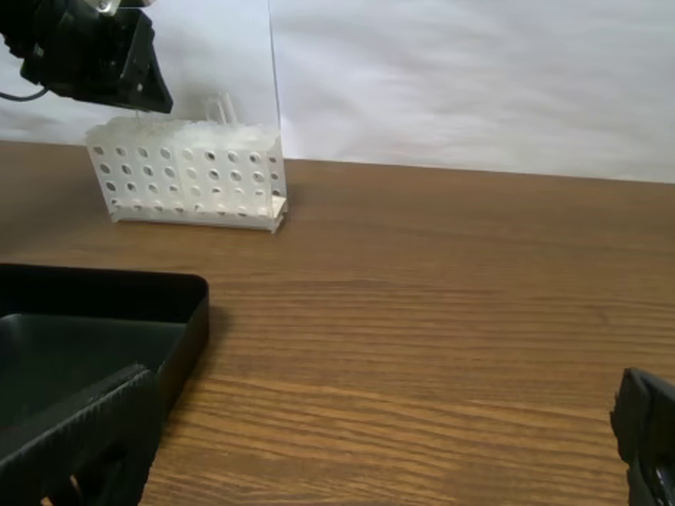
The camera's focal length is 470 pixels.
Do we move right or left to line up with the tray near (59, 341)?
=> Left, no doubt.
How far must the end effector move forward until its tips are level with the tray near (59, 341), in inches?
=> 8 inches.
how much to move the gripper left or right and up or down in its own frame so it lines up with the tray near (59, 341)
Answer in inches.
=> Move the gripper 10 inches to the left and 6 inches down.
